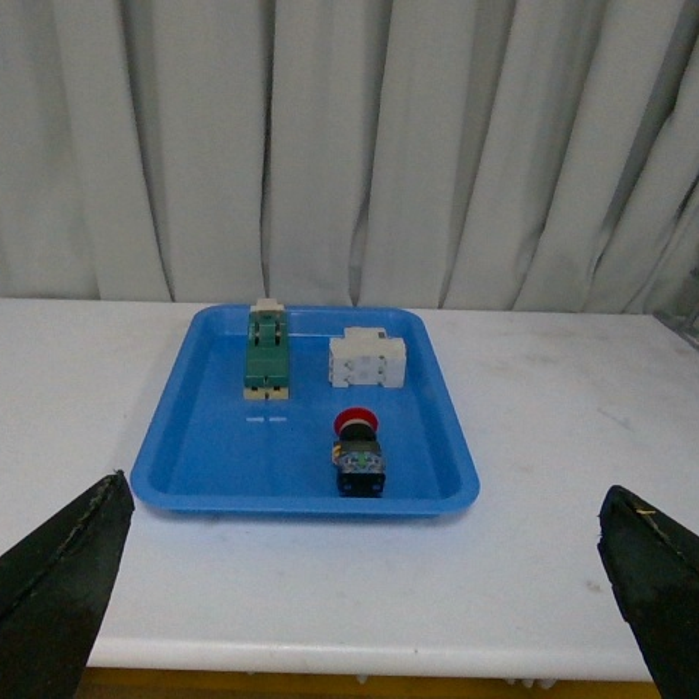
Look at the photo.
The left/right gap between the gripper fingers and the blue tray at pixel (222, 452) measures three inches to the left.
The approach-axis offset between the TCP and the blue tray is thirteen inches.
